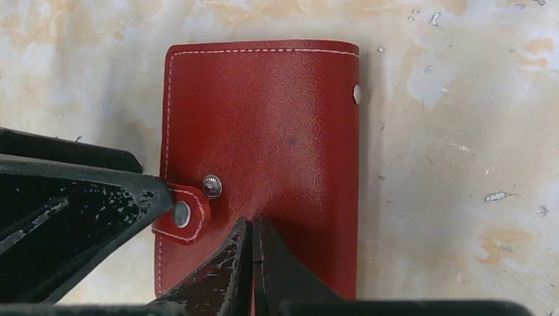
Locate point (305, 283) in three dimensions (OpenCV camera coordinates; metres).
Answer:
(0.005, 0.026, 0.088)

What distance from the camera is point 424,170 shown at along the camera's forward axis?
0.140 m

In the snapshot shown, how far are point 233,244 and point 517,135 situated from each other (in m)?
0.089

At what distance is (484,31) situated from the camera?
0.432 ft

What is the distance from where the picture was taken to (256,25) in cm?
16.9

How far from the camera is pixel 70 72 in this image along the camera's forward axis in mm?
221

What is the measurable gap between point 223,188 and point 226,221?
0.012 metres

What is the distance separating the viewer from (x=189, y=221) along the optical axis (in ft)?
0.518

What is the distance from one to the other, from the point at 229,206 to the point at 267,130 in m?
0.032

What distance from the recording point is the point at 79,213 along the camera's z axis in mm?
135

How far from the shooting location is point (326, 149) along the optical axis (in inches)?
5.43

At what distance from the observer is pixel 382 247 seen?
147 millimetres

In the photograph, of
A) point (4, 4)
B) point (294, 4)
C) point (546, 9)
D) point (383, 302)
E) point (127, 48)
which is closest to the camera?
point (383, 302)

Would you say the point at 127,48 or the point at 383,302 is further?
the point at 127,48

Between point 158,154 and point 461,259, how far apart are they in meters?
0.132

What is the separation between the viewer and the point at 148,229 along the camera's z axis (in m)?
0.197

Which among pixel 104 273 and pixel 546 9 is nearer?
pixel 546 9

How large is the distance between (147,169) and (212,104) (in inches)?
2.38

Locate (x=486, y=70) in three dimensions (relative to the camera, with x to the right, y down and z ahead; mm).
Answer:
(63, -27, 132)

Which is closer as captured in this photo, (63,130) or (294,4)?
(294,4)

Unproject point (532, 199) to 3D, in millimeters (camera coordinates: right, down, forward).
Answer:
(74, 12, 126)

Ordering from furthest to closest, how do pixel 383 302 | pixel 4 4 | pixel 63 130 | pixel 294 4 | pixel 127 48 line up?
pixel 4 4, pixel 63 130, pixel 127 48, pixel 294 4, pixel 383 302

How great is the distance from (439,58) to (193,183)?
9.7 centimetres
